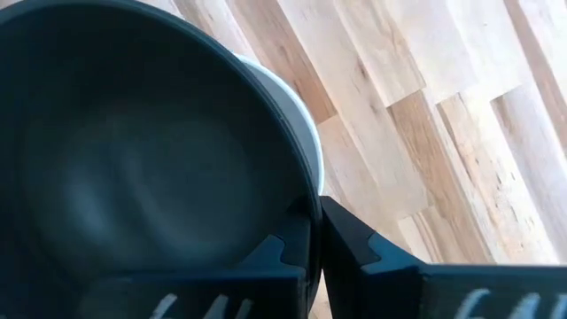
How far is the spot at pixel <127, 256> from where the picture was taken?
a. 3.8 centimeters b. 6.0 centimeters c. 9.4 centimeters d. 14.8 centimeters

d.

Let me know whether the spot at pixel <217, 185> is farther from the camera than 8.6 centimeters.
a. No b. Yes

b.

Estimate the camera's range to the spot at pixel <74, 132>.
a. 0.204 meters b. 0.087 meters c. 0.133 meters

c.

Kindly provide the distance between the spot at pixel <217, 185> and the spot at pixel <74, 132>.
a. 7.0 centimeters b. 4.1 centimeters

a.

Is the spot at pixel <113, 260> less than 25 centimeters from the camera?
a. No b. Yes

b.

